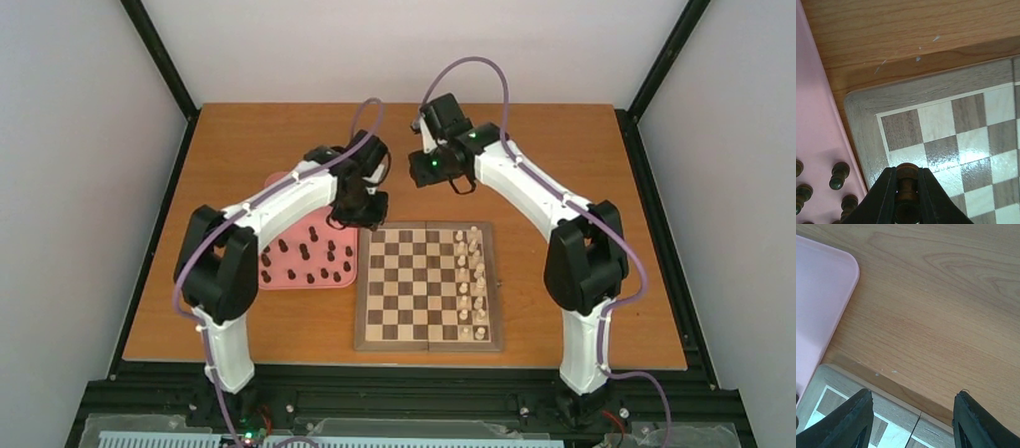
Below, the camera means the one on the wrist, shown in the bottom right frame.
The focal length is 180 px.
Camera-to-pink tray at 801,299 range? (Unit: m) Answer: The range from the camera to the pink tray at 801,299 is 0.280m.
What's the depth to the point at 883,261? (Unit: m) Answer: Relative to the camera, the point at 883,261 sits at a depth of 0.269m.
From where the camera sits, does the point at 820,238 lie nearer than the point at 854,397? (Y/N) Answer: N.
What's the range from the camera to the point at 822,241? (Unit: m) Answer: In camera coordinates, the point at 822,241 has a depth of 0.291m.
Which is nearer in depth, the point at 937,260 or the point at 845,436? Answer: Between the point at 937,260 and the point at 845,436, the one that comes first in depth is the point at 845,436.
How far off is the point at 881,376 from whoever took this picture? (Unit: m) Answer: The distance between the lens and the point at 881,376 is 0.247m.
